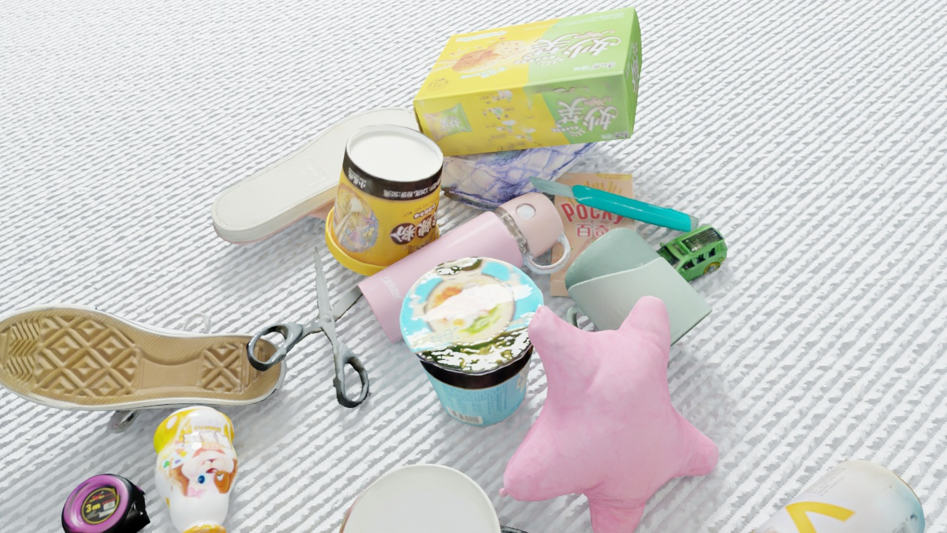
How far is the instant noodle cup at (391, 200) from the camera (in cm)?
67.6
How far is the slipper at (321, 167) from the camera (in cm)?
76.9
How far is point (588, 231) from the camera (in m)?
0.688
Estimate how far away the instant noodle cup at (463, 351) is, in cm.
56.4
